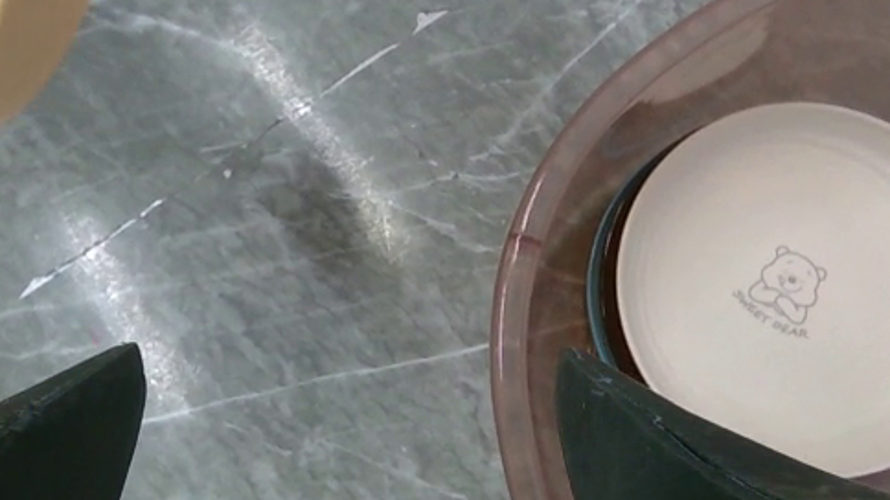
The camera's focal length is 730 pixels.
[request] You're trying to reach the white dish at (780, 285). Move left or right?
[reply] From what I can see, right.
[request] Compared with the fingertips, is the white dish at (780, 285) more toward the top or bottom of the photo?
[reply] The white dish at (780, 285) is closer to the top edge than the fingertips.
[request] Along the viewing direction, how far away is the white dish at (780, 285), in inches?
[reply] The depth is 15.5 inches.
